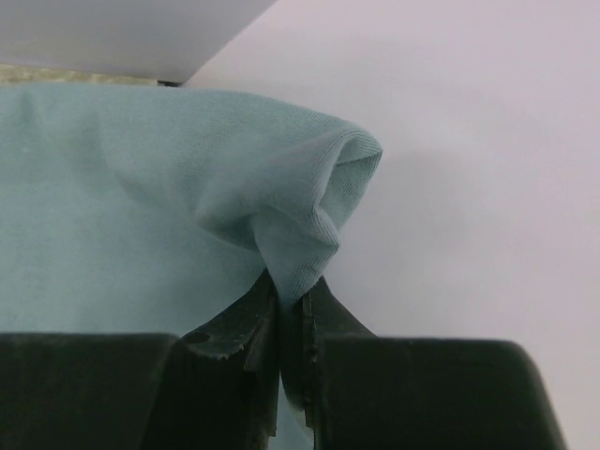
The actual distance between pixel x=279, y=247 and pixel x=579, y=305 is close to 18.9 cm.
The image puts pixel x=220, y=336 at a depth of 7.5 cm.
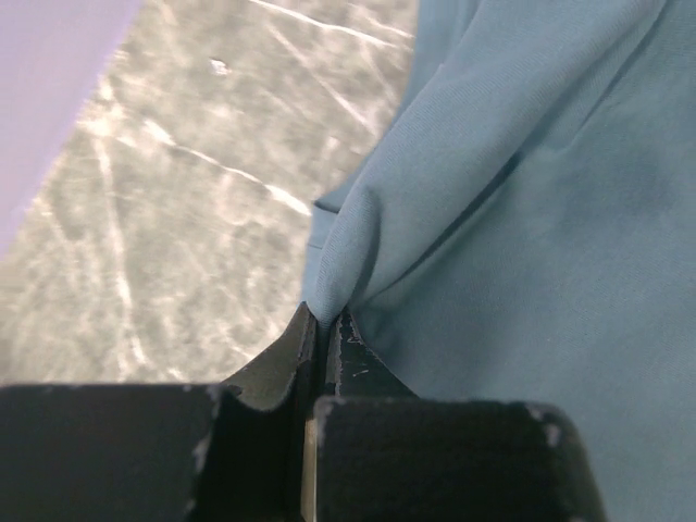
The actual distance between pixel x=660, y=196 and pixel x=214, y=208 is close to 22.6 cm.
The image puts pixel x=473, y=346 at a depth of 17.6 cm.
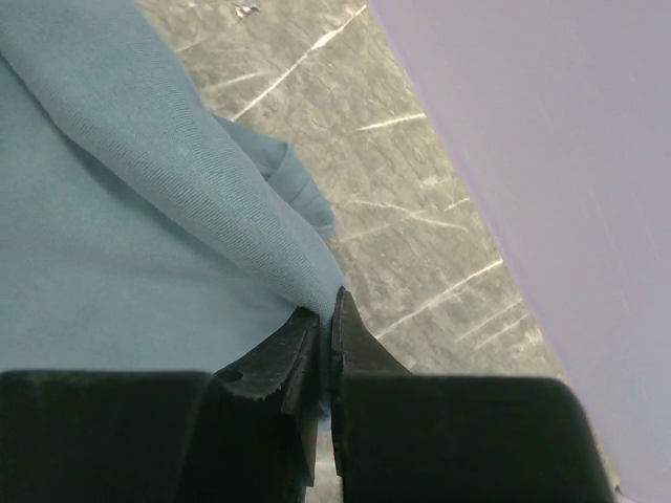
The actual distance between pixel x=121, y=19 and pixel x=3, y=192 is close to 8.7 cm.
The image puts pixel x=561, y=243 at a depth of 32.6 cm.
